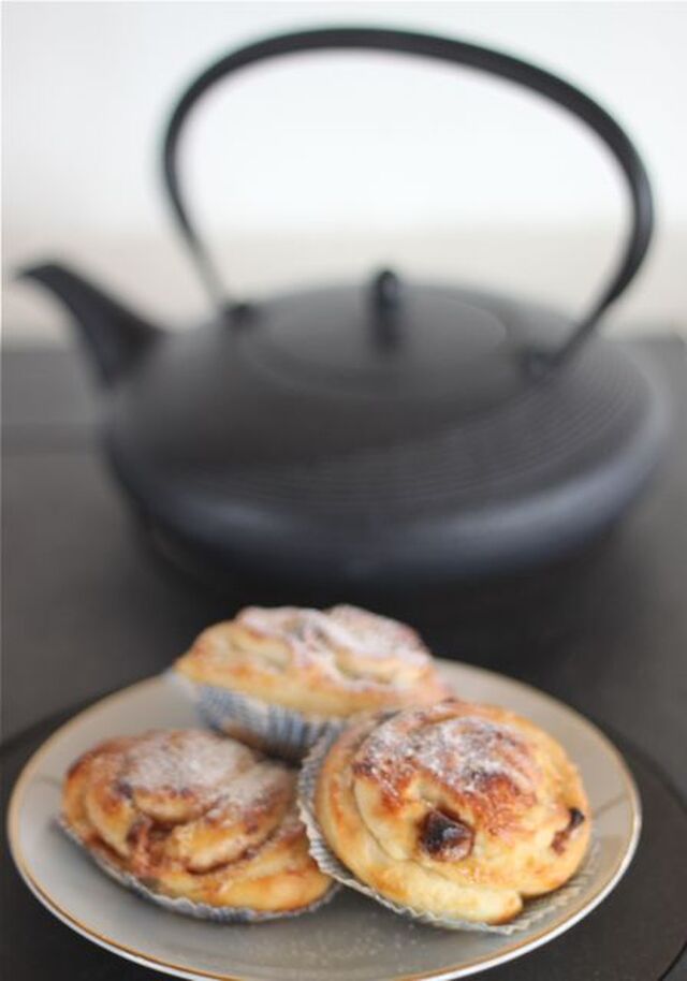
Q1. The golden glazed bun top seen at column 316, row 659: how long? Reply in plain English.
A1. Along its longest axis, the golden glazed bun top seen at column 316, row 659 measures 2.7 inches.

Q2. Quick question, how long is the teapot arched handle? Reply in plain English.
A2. The longest measurement of the teapot arched handle is around 6.0 inches.

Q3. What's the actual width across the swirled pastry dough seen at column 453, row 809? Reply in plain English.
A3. A gripper closing on the swirled pastry dough seen at column 453, row 809 needs an opening of about 2.7 inches.

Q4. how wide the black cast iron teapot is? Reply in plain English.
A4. Measured across, the black cast iron teapot comes to 7.1 inches.

